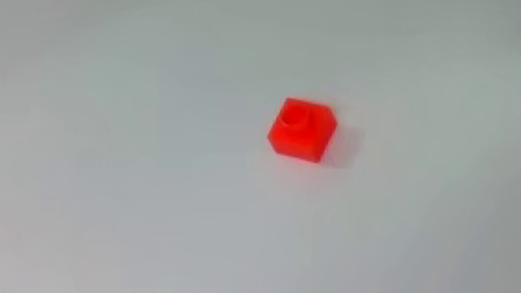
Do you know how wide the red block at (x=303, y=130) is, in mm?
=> Roughly 19 millimetres.
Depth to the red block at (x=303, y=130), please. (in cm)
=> About 34.4 centimetres.
